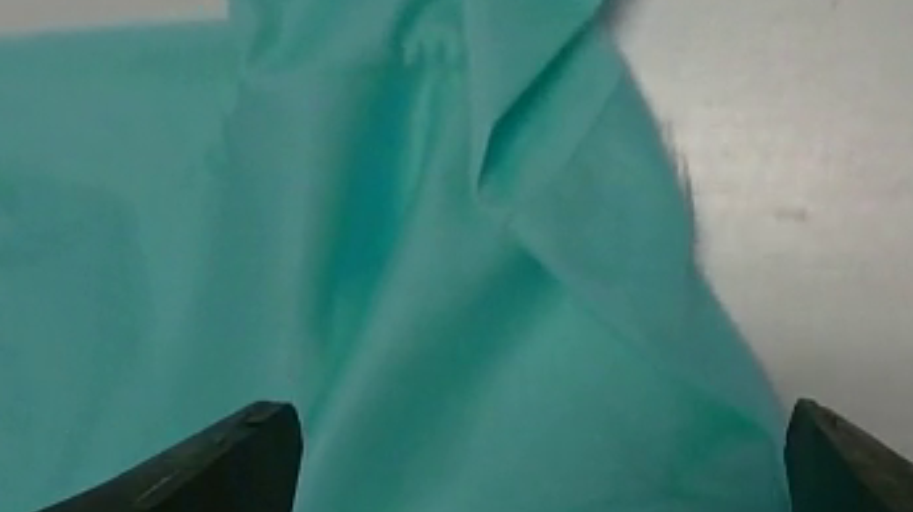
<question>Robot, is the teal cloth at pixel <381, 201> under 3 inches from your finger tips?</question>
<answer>No</answer>
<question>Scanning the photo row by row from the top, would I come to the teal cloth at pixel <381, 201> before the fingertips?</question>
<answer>Yes</answer>
